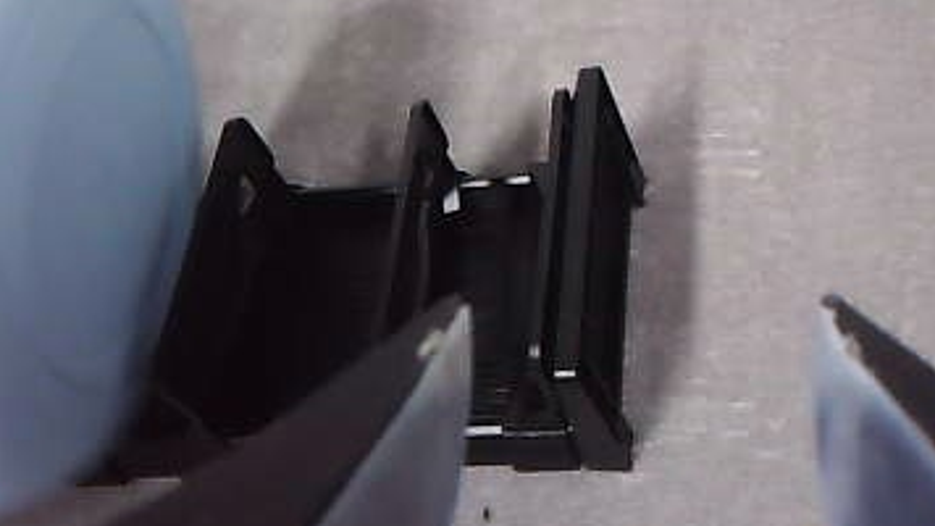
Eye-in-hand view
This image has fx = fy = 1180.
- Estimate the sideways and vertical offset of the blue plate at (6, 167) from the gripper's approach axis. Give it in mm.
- Left: 163mm; down: 55mm.
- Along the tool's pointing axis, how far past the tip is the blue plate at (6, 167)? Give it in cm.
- 16.4cm.
